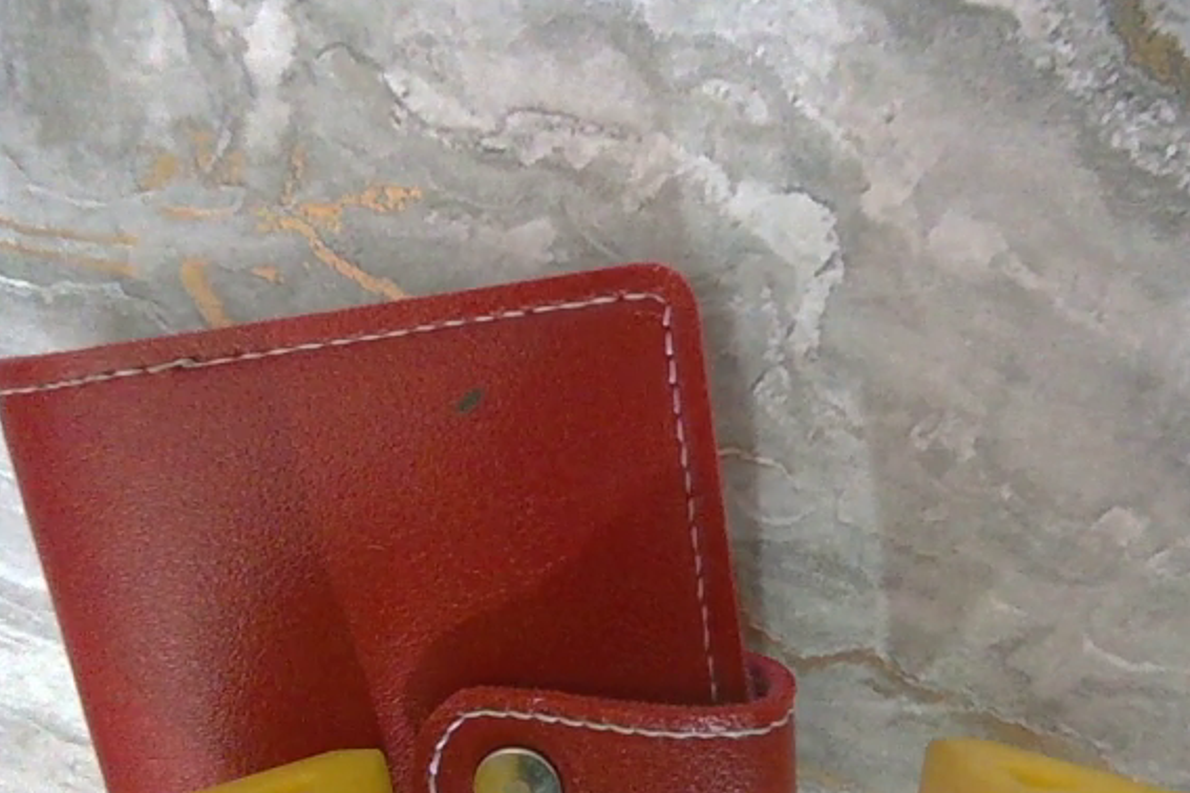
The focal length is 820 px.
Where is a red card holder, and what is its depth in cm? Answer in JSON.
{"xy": [414, 529], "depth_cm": 8.5}
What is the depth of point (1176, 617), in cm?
9.4
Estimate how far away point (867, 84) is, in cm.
8.5
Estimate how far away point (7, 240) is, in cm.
9.7
